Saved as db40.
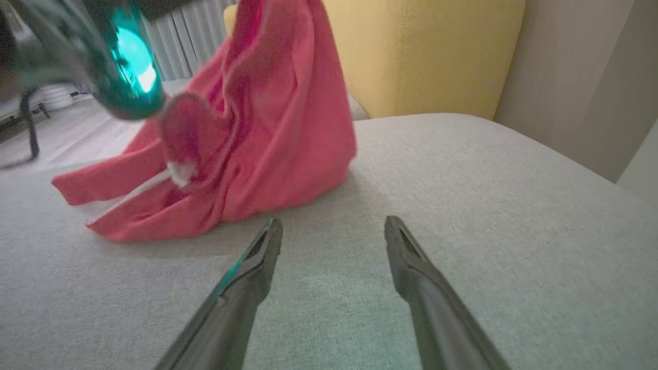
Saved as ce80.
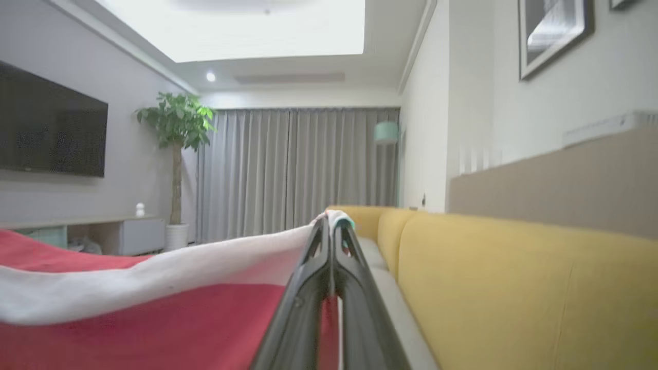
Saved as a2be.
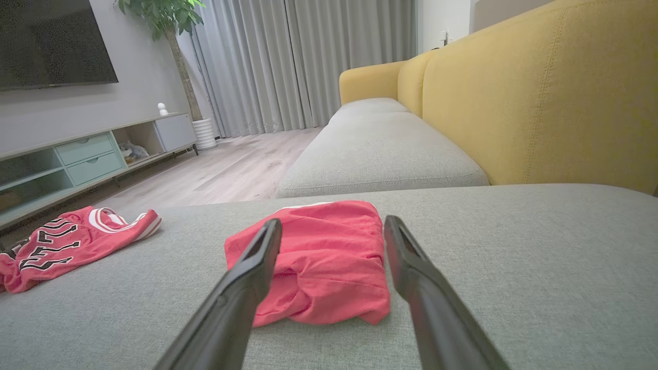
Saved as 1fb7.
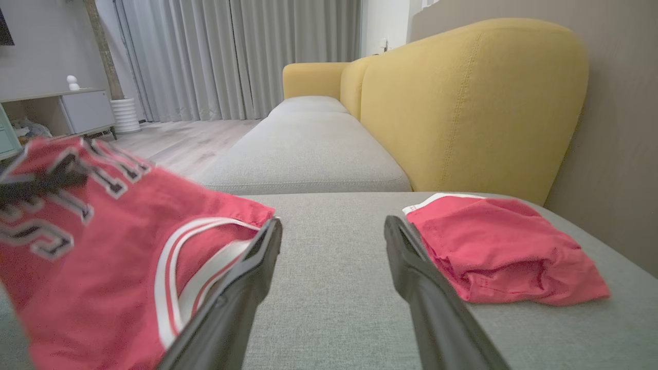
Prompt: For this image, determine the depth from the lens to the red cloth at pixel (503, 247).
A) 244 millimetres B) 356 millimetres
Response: A)

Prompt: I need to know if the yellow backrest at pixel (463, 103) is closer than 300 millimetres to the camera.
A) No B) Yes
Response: A)

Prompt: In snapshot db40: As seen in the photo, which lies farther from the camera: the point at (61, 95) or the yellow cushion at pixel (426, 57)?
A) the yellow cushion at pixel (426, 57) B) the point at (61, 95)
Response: B)

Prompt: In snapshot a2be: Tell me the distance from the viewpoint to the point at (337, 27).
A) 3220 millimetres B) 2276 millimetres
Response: A)

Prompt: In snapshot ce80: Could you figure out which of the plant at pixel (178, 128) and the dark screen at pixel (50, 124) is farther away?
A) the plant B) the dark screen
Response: A)

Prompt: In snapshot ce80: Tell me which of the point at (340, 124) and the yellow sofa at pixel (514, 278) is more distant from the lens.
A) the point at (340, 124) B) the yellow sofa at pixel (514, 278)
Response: A)

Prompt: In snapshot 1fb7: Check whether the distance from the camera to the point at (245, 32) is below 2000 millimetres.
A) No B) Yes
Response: A)

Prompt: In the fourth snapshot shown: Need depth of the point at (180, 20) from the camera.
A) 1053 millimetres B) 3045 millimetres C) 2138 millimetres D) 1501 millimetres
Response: B)

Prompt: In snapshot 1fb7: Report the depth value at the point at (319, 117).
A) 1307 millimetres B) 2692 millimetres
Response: A)

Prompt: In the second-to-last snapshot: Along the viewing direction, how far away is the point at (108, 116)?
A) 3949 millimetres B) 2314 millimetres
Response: B)

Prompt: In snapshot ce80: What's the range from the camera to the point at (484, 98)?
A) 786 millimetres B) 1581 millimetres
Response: B)

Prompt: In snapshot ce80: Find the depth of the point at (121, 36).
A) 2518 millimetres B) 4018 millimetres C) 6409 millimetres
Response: A)

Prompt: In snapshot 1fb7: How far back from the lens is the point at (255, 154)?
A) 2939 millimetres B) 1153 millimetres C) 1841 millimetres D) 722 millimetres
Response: D)

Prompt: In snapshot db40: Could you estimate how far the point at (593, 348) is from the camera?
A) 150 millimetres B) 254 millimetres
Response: A)

